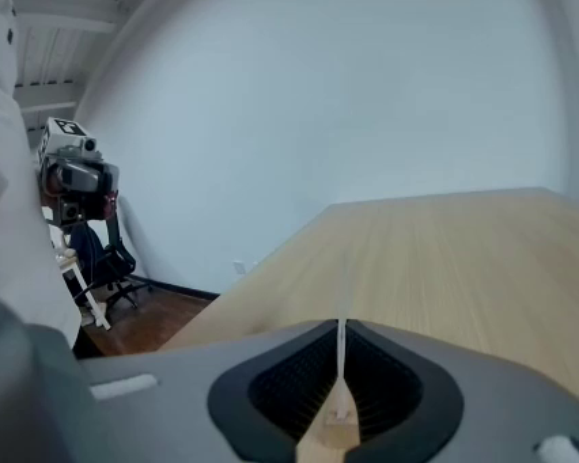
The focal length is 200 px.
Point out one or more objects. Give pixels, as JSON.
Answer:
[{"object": "card", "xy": [340, 331]}]

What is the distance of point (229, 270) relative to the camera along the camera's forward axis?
1.622m

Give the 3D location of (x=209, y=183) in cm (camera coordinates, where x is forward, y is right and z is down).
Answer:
(135.6, -53.5, -30.7)

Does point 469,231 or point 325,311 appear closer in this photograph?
point 325,311

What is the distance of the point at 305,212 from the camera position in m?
1.103

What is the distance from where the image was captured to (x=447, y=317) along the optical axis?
202 mm

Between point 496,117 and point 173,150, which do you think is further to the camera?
point 173,150

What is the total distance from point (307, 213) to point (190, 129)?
96.7cm

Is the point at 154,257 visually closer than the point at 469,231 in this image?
No

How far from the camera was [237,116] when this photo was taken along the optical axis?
107.0 centimetres

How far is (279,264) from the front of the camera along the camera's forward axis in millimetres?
501

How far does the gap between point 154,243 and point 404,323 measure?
2.402 meters

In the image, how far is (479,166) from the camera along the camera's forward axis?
0.606 meters

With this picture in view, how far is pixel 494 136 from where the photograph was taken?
527 millimetres

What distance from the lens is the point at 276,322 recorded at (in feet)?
1.013

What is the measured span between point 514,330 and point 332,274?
30.6 centimetres

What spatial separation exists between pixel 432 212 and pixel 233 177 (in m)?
1.091

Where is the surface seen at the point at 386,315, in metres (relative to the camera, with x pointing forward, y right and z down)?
(0.248, 0.127, 0.118)
